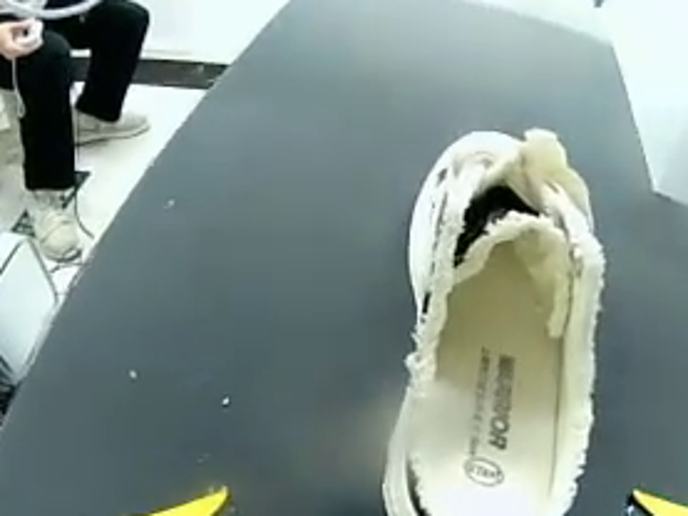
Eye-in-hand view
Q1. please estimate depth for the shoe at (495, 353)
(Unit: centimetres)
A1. 22.5 cm

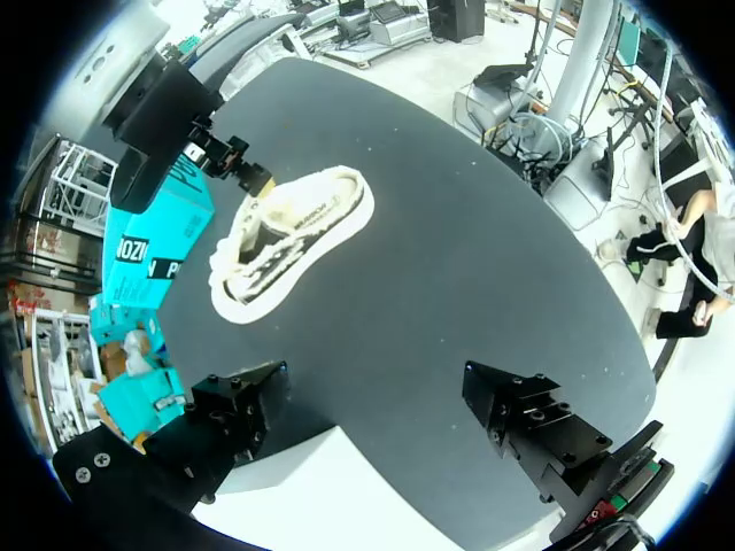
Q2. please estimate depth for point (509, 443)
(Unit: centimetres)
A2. 5.9 cm

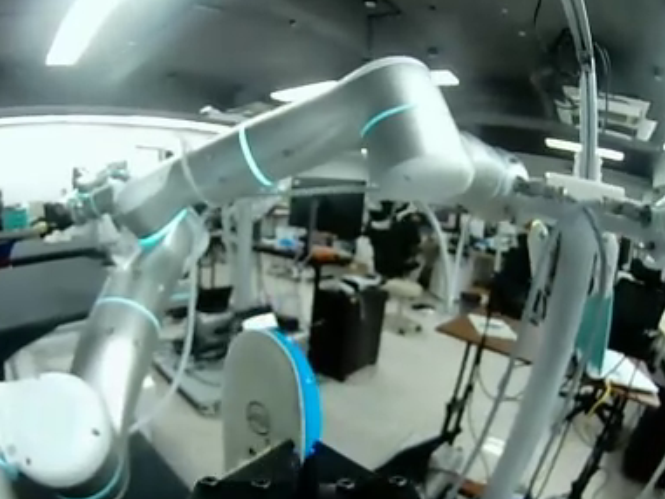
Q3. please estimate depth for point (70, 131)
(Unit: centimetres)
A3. 378.4 cm

